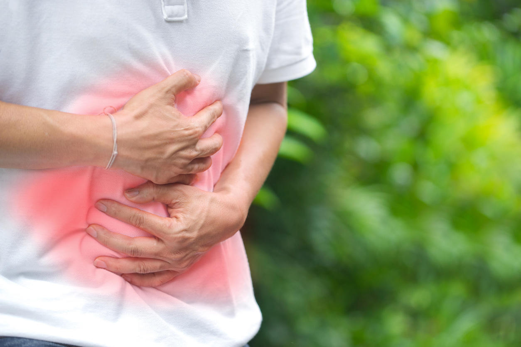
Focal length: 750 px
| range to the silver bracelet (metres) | 0.767 |
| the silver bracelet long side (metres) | 0.063 |
